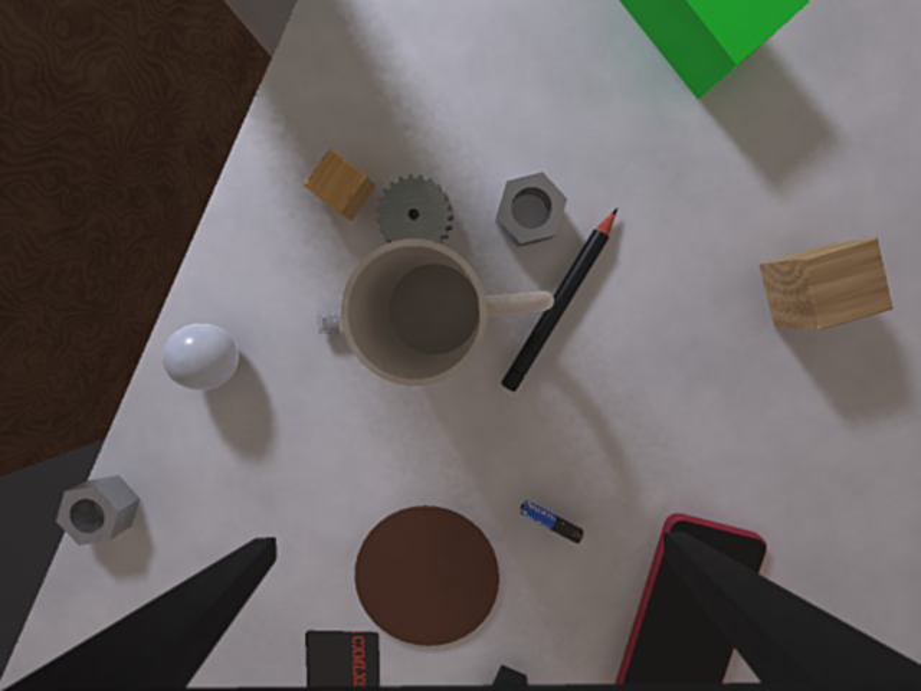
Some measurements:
<question>What is the depth value of the ball (inches)? No need to be exact. Format: JSON</question>
<answer>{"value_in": 11}</answer>
<question>What is the depth value of the battery (inches)? No need to be exact. Format: JSON</question>
<answer>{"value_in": 12}</answer>
<question>What is the depth value of the marker (inches)? No need to be exact. Format: JSON</question>
<answer>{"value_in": 12}</answer>
<question>What is the depth value of point (623, 356) (inches)? No need to be exact. Format: JSON</question>
<answer>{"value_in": 12}</answer>
<question>What is the depth value of the coaster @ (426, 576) (inches)? No need to be exact. Format: JSON</question>
<answer>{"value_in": 13}</answer>
<question>What is the depth value of the gear (inches)? No need to be exact. Format: JSON</question>
<answer>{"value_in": 11}</answer>
<question>What two moves in the plane at right angles to the fingers would put the TCP in line with the coaster (inches)? No need to be exact. Format: JSON Count right and up as positive.</question>
<answer>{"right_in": -1, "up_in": -5}</answer>
<question>Which way and how far, on each of its three axes, should the hand travel to reach the nut @ (538, 190) (inches)? No need to be exact. Format: JSON Count right and up and forward as positive.</question>
<answer>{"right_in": 2, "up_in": 5, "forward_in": 7}</answer>
